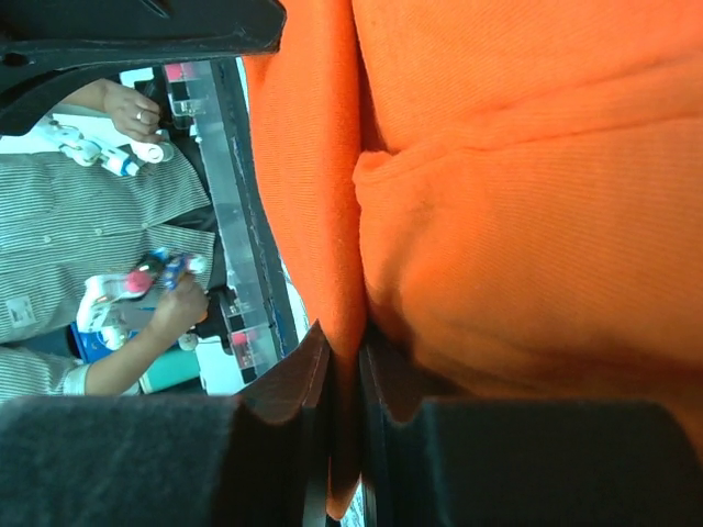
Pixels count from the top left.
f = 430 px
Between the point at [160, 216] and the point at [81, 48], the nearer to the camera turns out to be the point at [81, 48].
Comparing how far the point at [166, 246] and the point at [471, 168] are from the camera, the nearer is the point at [471, 168].
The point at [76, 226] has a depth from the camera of 34 in.
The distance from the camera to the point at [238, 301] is 30 in.
